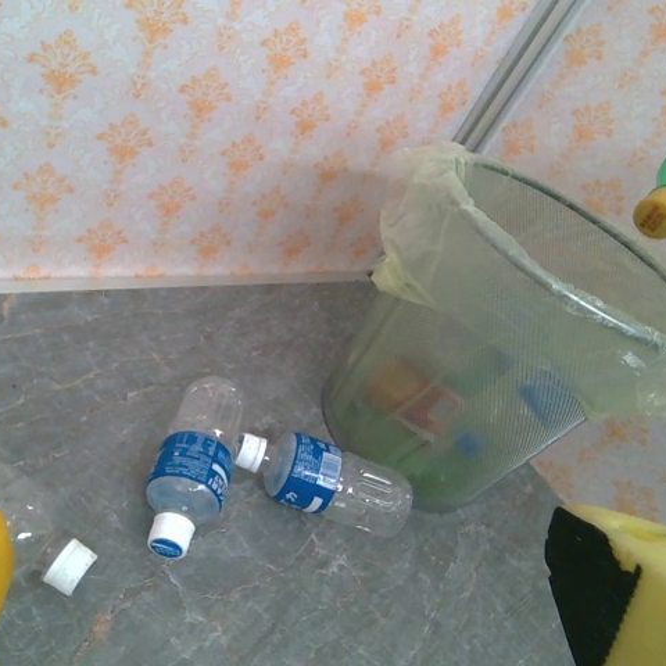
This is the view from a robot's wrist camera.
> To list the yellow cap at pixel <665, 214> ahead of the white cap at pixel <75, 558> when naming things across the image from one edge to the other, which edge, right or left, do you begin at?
Right.
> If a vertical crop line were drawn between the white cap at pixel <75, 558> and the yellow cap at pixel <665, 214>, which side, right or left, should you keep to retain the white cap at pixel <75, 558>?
Left.
